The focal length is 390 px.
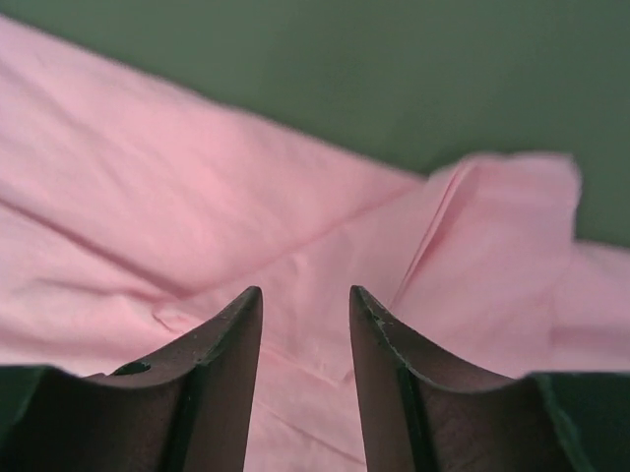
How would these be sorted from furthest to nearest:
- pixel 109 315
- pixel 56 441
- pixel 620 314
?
1. pixel 109 315
2. pixel 620 314
3. pixel 56 441

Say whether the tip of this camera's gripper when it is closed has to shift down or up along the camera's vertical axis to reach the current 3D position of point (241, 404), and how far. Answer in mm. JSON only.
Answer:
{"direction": "down", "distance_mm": 24}

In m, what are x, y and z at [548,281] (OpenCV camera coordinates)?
(0.114, 0.021, 0.186)

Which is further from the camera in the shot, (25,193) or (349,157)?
(25,193)

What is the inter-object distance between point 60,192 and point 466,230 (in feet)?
0.77

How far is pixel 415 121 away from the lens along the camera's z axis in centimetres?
19.8

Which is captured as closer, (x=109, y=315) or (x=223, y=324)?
(x=223, y=324)

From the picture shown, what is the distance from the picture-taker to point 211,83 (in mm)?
216

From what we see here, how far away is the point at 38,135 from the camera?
0.23 metres

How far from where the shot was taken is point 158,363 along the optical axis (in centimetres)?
7.6

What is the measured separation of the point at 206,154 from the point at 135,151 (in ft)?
0.15

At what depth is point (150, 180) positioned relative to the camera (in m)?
0.22

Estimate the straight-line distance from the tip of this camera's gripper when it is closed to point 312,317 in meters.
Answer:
0.06

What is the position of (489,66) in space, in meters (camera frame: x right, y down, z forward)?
(0.087, -0.086, 0.191)

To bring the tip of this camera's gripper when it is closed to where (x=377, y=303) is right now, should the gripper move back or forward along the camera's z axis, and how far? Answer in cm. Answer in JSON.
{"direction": "back", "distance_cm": 2.7}

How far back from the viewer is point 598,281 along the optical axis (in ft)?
0.60

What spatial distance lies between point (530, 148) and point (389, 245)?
84 millimetres

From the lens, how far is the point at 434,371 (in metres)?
0.07

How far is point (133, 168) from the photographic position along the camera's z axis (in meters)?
0.22

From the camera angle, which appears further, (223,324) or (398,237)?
(398,237)

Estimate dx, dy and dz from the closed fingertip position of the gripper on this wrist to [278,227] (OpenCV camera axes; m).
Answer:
(-0.016, -0.026, 0.062)

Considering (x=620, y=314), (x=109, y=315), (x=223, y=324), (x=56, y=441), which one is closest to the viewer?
(x=56, y=441)

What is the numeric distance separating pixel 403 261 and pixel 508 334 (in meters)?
0.06

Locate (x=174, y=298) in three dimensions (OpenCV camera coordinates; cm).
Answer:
(-7.7, 3.3, 21.1)

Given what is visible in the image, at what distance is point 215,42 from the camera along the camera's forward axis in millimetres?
215

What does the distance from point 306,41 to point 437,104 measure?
0.254 ft
